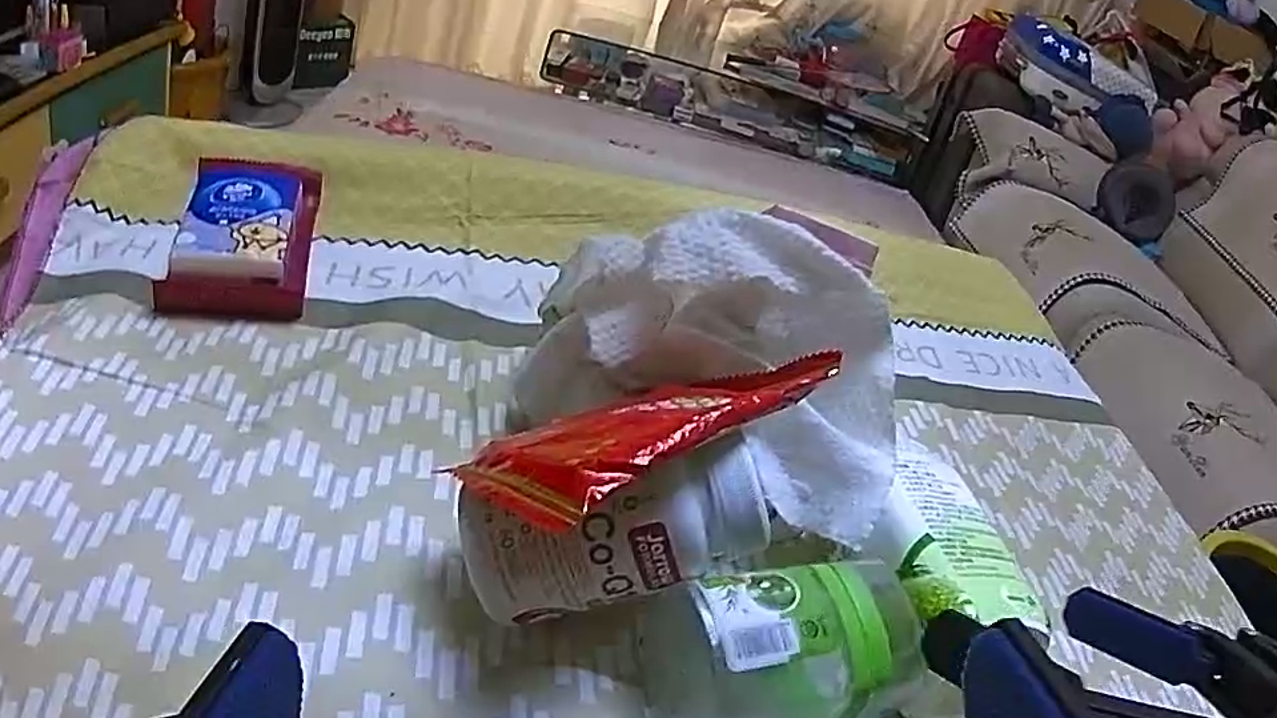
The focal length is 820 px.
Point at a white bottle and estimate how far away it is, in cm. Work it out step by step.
Pixel: (693, 516)
Opposite edges: (465, 560), (766, 507)
Span in the image = sqrt((766 - 465)**2 + (560 - 507)**2) = 306 px
Physical span ~ 8.2 cm
Distance from the camera = focal length * physical span / span in the image = 820 * 8.2 / 306 = 22.0 cm
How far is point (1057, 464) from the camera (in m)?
0.402
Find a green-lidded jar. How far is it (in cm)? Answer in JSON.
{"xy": [780, 653], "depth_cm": 20.1}
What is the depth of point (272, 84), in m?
2.132
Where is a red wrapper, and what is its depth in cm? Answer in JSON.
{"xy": [551, 473], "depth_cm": 19.9}
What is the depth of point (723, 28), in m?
2.639
